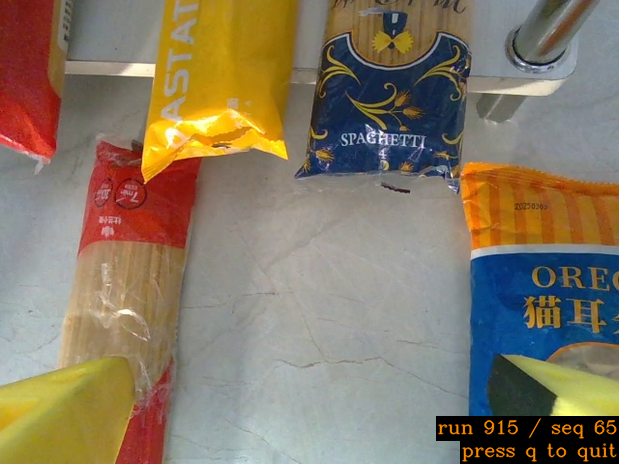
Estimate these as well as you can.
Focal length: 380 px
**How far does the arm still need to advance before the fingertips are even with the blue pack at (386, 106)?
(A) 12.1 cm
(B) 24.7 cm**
A

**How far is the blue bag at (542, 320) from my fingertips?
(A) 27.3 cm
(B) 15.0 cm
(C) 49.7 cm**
B

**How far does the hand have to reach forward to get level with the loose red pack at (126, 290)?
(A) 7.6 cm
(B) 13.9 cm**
B

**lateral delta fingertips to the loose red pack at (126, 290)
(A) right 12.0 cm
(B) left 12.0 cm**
B

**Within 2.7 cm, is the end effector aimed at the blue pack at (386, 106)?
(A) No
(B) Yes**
A

